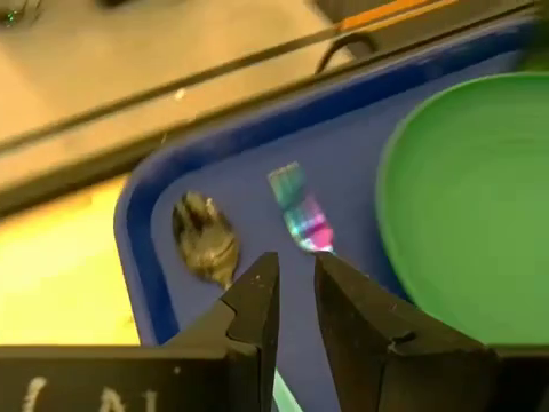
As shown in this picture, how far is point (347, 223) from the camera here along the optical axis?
270 mm

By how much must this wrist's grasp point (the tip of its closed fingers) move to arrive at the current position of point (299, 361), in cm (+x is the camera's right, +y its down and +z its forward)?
(0.8, 7.4, 11.5)

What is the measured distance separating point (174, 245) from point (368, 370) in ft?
0.724

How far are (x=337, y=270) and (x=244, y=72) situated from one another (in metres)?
1.694

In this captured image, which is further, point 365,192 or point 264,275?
point 365,192

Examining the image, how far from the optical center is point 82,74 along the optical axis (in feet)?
5.980

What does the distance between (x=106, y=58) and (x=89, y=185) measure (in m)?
1.879

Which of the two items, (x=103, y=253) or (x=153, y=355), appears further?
(x=103, y=253)

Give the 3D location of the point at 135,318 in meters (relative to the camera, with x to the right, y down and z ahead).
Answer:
(-0.086, 0.069, 0.224)

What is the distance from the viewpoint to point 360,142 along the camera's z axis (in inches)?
12.12

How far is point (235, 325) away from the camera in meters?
0.064

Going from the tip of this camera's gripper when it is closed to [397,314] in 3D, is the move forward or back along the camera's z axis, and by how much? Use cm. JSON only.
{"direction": "back", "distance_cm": 4.1}

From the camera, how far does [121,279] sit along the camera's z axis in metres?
0.256

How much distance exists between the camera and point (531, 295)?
23.2 cm

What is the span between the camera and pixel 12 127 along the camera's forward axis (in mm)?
1660

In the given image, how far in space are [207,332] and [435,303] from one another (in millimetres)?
195

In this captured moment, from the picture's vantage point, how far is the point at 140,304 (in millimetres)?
227

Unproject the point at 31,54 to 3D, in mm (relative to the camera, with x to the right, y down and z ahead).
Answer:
(-1307, -814, 1936)

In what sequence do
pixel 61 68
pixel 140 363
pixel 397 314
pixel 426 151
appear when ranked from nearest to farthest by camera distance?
pixel 140 363, pixel 397 314, pixel 426 151, pixel 61 68

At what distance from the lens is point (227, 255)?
253 mm

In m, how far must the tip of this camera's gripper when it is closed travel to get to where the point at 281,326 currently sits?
0.138

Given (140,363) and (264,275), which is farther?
(264,275)

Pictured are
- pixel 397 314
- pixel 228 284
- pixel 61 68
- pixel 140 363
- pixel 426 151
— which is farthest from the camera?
pixel 61 68

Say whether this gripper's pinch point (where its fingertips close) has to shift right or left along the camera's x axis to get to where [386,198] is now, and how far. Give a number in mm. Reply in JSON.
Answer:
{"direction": "right", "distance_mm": 64}

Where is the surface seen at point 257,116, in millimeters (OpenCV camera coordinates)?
(-14, -72, 297)

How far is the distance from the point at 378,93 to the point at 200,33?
1.767 meters

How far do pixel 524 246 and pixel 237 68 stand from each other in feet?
5.286
